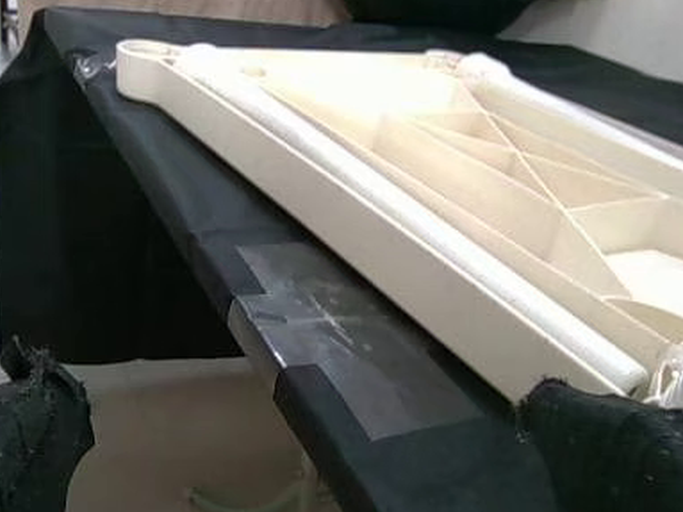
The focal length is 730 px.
> How far away does the spot at pixel (509, 2) sit from the point where this was shot, in inches?
Around 41.5 inches.
> Depth estimate for the spot at pixel (655, 330), please. Measure in inches.
About 12.5 inches from the camera.
> Estimate the camera's range to the spot at pixel (398, 79). Measure in inches.
I'd say 27.2 inches.
> Who's farther from the camera here, the spot at pixel (539, 16) or the spot at pixel (277, 252)?
The spot at pixel (539, 16), by depth.
> Need the farther of the spot at pixel (22, 432) and the spot at pixel (409, 295) from the camera.
The spot at pixel (409, 295) is the farther one.
> Based on this photo, what's the distance between the spot at pixel (655, 330) and the spot at pixel (22, 432), in inches?
That's roughly 11.4 inches.
